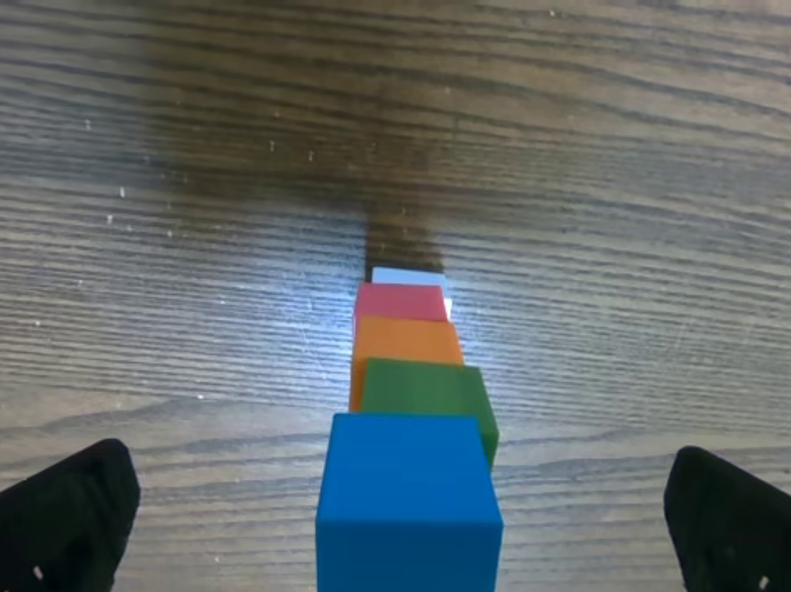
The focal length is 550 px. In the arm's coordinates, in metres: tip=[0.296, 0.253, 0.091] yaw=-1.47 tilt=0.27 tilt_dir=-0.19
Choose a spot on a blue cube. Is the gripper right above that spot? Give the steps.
Blue cube: at (409, 526)
Spot straight below the gripper: (403, 467)
Offset right in the image ≈ 0.000 m
Offset up in the image ≈ 0.001 m
Image right, in the arm's axes = (cos(yaw), sin(yaw)) = (cos(-1.47), sin(-1.47)) = (0.101, -0.995)
Image up, in the arm's axes = (-sin(yaw), cos(yaw)) = (0.995, 0.101)
Move = offset right × image right + offset up × image up = 0.000 × (0.101, -0.995) + 0.001 × (0.995, 0.101) = (0.001, 0.000) m
Target = tip + move = (0.296, 0.253) + (0.001, 0.000) = (0.297, 0.253) m
Distance to move = √(0.001² + 0.000²) = 0.001 m
Lined up (within 0.02 m)? 0.001 < 0.02, so yes
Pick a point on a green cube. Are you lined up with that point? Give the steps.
Green cube: at (409, 389)
Spot straight below the gripper: (403, 467)
Offset right in the image ≈ 0.001 m
Offset up in the image ≈ 0.005 m
Image right, in the arm's axes = (cos(yaw), sin(yaw)) = (cos(-1.47), sin(-1.47)) = (0.101, -0.995)
Image up, in the arm's axes = (-sin(yaw), cos(yaw)) = (0.995, 0.101)
Move = offset right × image right + offset up × image up = 0.001 × (0.101, -0.995) + 0.005 × (0.995, 0.101) = (0.005, 0.000) m
Target = tip + move = (0.296, 0.253) + (0.005, 0.000) = (0.301, 0.253) m
Distance to move = √(0.005² + 0.000²) = 0.005 m
Lined up (within 0.02 m)? 0.005 < 0.02, so yes
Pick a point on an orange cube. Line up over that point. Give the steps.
Orange cube: at (391, 339)
Spot straight below the gripper: (403, 467)
Offset right in the image ≈ -0.003 m
Offset up in the image ≈ 0.008 m
Image right, in the arm's axes = (cos(yaw), sin(yaw)) = (cos(-1.47), sin(-1.47)) = (0.101, -0.995)
Image up, in the arm's axes = (-sin(yaw), cos(yaw)) = (0.995, 0.101)
Move = offset right × image right + offset up × image up = -0.003 × (0.101, -0.995) + 0.008 × (0.995, 0.101) = (0.008, 0.004) m
Target = tip + move = (0.296, 0.253) + (0.008, 0.004) = (0.304, 0.257) m
Distance to move = √(0.008² + 0.004²) = 0.009 m
Already lined up (within 0.02 m)? 0.009 < 0.02, so yes
